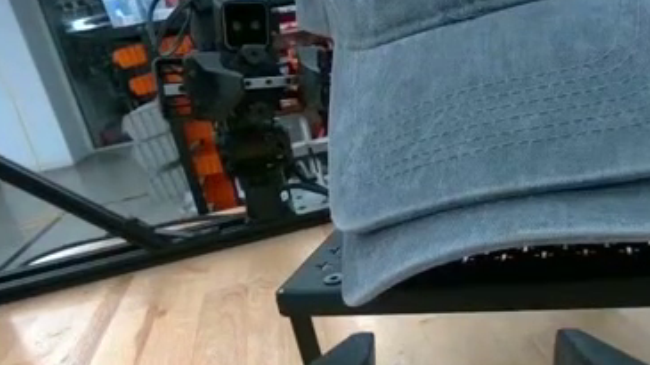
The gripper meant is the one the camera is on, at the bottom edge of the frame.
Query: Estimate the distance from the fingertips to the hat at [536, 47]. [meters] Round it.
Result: About 0.12 m.
